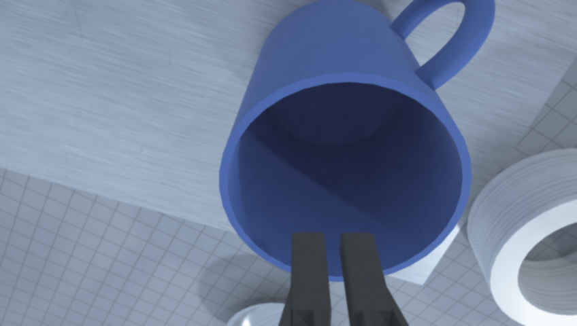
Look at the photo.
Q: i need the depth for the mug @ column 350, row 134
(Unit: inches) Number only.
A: 10.6
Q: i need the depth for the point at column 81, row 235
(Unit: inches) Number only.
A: 12.9
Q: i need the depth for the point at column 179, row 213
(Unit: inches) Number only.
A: 12.3
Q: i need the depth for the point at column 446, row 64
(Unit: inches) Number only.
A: 5.8
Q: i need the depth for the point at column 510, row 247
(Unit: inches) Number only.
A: 9.9
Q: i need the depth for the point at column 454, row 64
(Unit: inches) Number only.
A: 5.8
